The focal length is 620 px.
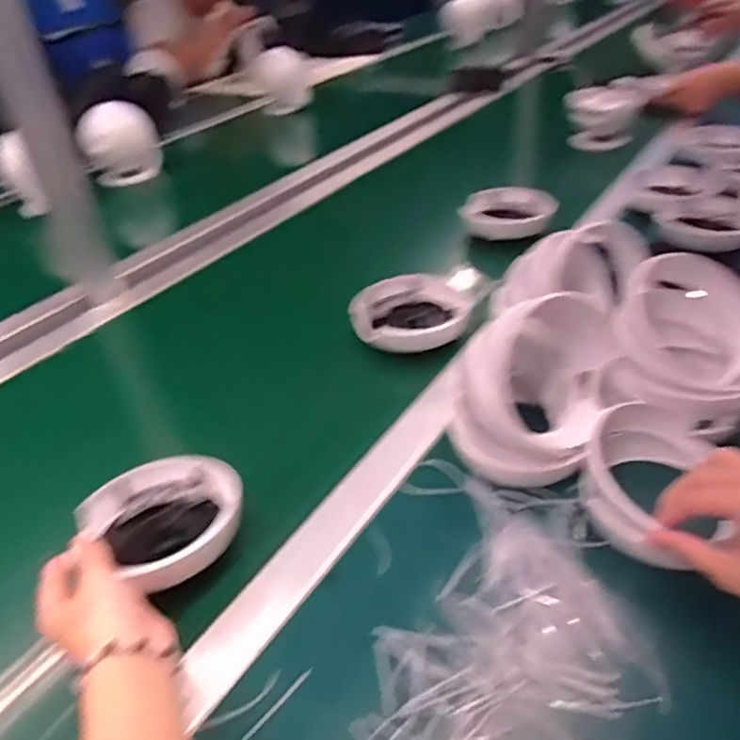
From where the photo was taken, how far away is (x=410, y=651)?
15.03 inches

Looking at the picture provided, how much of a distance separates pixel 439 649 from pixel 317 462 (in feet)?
1.943

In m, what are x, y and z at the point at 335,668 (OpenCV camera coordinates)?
(-0.021, 0.184, 0.378)

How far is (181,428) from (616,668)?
71.3cm

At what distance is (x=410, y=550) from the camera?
447 millimetres

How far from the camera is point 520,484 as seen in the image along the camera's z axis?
48.2cm

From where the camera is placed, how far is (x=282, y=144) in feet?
5.073

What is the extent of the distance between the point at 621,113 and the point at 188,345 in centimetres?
92.8

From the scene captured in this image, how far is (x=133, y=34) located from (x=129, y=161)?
1227 millimetres

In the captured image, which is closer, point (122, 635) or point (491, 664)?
point (122, 635)

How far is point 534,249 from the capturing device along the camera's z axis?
0.575 meters

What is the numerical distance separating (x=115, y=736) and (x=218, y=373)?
0.646 m

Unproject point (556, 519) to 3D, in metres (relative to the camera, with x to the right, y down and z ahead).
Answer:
(0.140, 0.112, 0.462)

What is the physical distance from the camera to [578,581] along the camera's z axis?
0.424 meters

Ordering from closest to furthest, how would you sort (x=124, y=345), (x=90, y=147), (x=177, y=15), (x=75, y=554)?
(x=75, y=554)
(x=124, y=345)
(x=90, y=147)
(x=177, y=15)

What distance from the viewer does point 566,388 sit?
53.1 centimetres

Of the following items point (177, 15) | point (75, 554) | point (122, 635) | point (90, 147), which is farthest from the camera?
point (177, 15)

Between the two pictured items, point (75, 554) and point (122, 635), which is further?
point (75, 554)

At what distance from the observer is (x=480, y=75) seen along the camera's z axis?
4.992 feet

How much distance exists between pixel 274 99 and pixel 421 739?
1.515 meters

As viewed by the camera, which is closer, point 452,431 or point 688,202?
point 452,431

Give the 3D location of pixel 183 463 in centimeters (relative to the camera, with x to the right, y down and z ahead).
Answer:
(-14.8, 7.4, 48.6)

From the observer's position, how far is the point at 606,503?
430 mm
